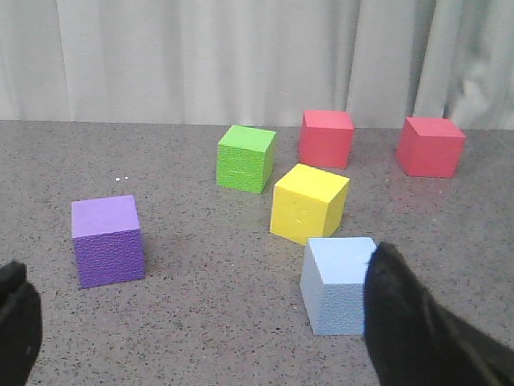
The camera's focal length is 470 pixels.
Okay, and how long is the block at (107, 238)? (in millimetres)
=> 82 mm.
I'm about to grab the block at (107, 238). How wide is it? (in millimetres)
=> Maybe 58 mm.
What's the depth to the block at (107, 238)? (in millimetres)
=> The camera is 421 mm from the block at (107, 238).
